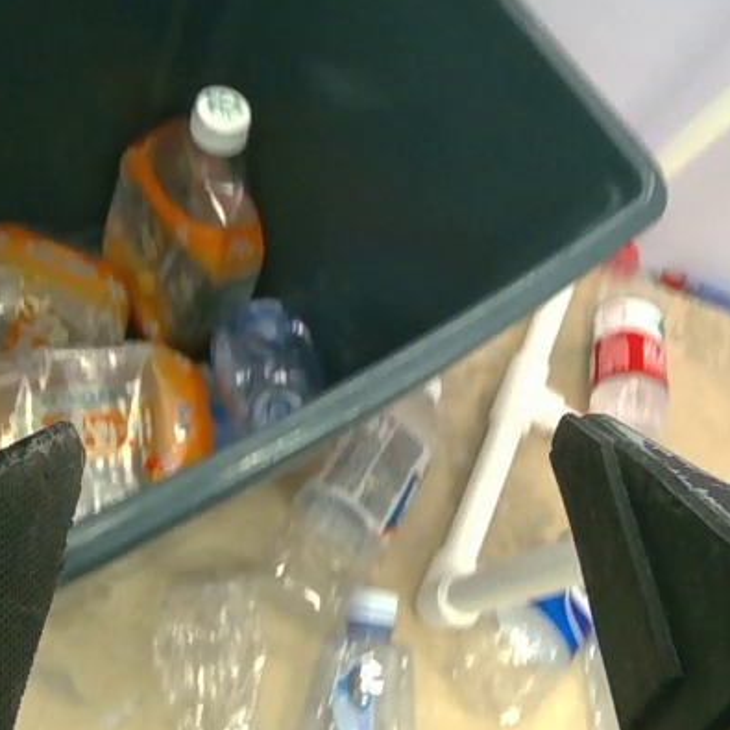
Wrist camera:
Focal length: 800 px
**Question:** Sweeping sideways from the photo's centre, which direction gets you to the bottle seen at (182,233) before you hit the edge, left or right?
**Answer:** left

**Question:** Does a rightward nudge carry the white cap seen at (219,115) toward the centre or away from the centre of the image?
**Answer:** toward the centre

